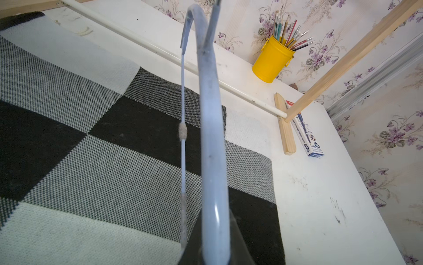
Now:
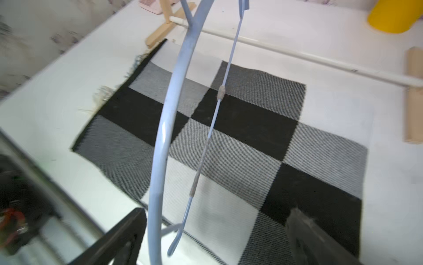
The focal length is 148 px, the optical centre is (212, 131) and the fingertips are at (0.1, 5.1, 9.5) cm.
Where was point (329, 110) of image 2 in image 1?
[245, 130]
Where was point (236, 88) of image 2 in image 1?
[159, 100]
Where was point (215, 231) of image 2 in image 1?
out of view
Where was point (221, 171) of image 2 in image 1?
[145, 209]
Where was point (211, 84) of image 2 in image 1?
[124, 91]
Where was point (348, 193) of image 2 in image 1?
[268, 201]
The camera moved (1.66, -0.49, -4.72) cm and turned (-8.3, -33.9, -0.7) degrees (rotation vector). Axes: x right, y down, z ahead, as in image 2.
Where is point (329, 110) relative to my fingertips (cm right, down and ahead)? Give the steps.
Same point in image 1: (245, 130)
Lens distortion: small
Corrected for the turn = (245, 130) rotated by (8.3, 33.9, 0.7) degrees = (370, 104)
Shift in x = 370 - 329 = 41 px
Pixels from centre = 370 - 212 = 158 px
Depth = (focal length * move right - pixels from centre * move ahead) / shift = (148 * 1.66 - 158 * (-4.72)) / 41 = (245.68 - (-745.76)) / 41 = 991.44 / 41 = 24.2 cm
Right of the camera = (x - centre x) * depth / focal length = (329 - 212) * 24.2 / 148 = 19.1 cm
Down from the camera = (y - centre y) * depth / focal length = (110 - 131) * 24.2 / 148 = -3.4 cm
From the fingertips = (right, down, depth) - fingertips = (19.1, -3.4, 24.2) - (0.1, 5.1, 9.5) = (19.0, -8.5, 14.7) cm
Would the fingertips close on that exact spot? no
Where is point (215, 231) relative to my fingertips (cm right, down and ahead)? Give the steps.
Same point in image 1: out of view, so can't triangulate
Depth ~ 20.5 cm
Right of the camera ~ 0.4 cm
Down from the camera ~ 12.8 cm
From the fingertips = (right, down, depth) - fingertips = (0.4, 12.8, 20.5) - (0.1, 5.1, 9.5) = (0.3, 7.7, 11.0) cm
Would the fingertips close on that exact spot? no
